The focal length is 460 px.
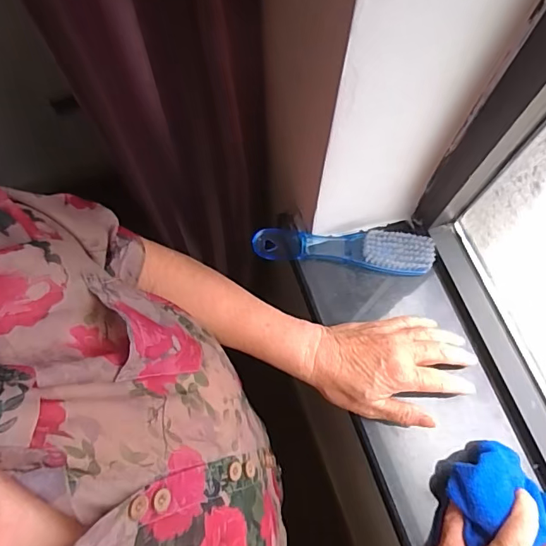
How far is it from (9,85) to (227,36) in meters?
0.98

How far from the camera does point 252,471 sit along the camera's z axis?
0.34 metres

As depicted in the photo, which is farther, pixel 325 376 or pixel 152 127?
pixel 152 127

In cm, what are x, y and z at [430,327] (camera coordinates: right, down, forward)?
(15.4, 5.4, 45.2)

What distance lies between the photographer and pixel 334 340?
1.443 feet

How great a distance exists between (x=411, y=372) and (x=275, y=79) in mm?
354

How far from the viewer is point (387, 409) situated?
0.42 meters

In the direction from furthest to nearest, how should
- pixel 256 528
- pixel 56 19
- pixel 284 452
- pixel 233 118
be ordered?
pixel 284 452, pixel 233 118, pixel 56 19, pixel 256 528

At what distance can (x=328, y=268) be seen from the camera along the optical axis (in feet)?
1.66

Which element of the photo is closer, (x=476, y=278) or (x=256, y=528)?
(x=256, y=528)

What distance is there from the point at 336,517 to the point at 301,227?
0.92 m

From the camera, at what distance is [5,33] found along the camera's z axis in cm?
108.4

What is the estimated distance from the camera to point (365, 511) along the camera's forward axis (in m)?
1.13

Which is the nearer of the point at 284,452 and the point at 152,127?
the point at 152,127

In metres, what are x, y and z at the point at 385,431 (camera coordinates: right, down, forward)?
(0.234, 0.328, 0.957)

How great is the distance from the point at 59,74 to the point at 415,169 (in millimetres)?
1078

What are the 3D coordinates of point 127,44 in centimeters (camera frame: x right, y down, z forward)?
(-14.9, -23.4, 47.3)

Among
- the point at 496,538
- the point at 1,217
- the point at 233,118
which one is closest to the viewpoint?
the point at 1,217

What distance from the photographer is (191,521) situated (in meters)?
0.28

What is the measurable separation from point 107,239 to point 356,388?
25.1 cm

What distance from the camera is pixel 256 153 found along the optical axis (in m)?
0.65

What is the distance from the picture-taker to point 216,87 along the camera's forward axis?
1.783 feet

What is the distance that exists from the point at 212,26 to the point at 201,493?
0.42 metres
